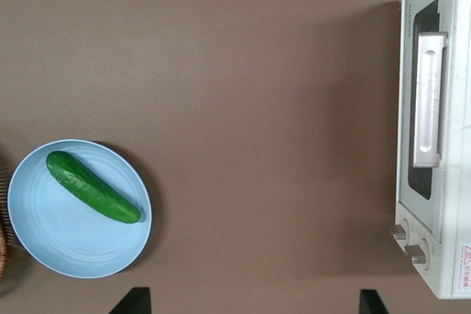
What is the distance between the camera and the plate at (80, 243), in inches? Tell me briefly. Relative to the camera, the plate at (80, 243) sits at a depth of 23 inches.
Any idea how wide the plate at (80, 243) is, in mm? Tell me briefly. The estimated width of the plate at (80, 243) is 218 millimeters.
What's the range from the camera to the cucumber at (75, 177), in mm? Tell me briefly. The cucumber at (75, 177) lies at roughly 522 millimeters from the camera.
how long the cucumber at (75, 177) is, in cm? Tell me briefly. Taking its longest dimension, the cucumber at (75, 177) measures about 16 centimeters.
